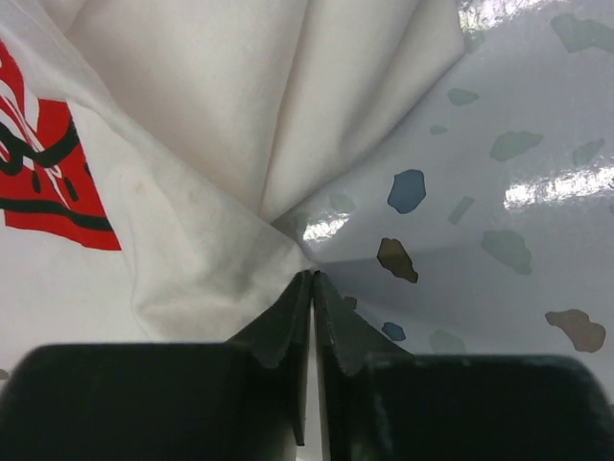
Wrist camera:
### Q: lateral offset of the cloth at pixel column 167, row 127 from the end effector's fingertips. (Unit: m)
0.050 to the left

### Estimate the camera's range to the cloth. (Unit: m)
0.130

